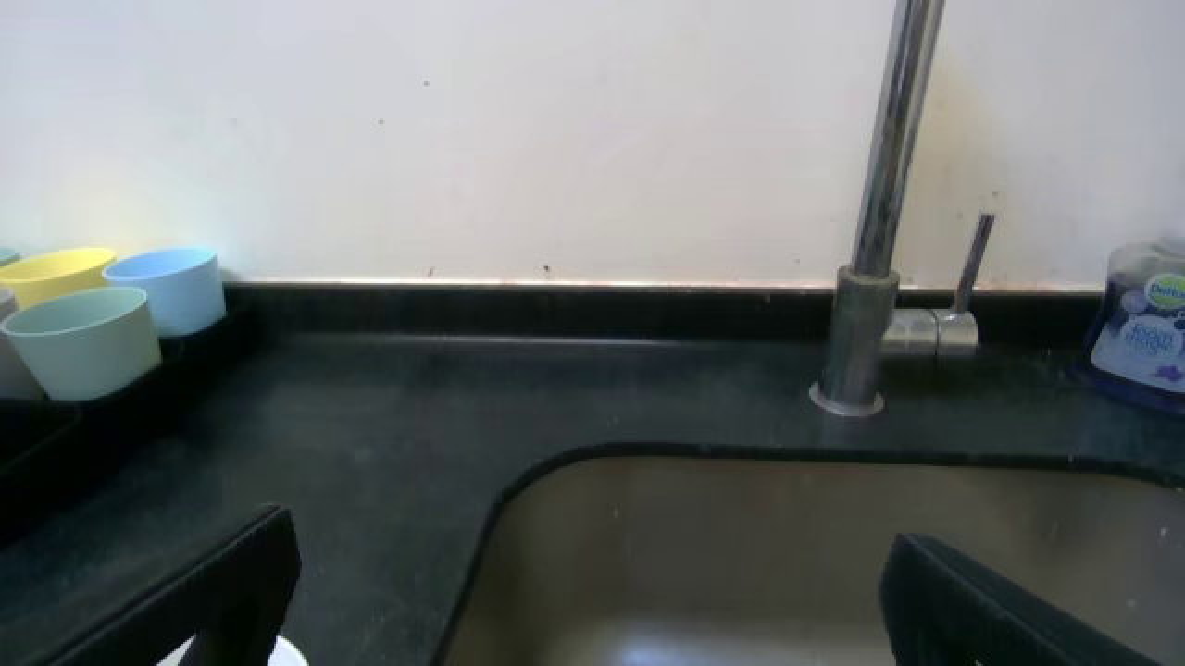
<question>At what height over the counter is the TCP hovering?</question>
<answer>16.5 cm.</answer>
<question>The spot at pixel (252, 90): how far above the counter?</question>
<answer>20.3 cm.</answer>
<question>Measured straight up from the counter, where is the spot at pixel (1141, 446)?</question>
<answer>0.0 cm.</answer>
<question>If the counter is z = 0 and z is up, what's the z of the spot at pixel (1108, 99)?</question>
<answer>18.2 cm.</answer>
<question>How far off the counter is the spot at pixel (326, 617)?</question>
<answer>0.0 cm.</answer>
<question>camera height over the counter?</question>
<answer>24.1 cm.</answer>
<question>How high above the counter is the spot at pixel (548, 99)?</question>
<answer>19.0 cm.</answer>
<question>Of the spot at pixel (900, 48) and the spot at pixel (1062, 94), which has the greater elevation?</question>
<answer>The spot at pixel (900, 48).</answer>
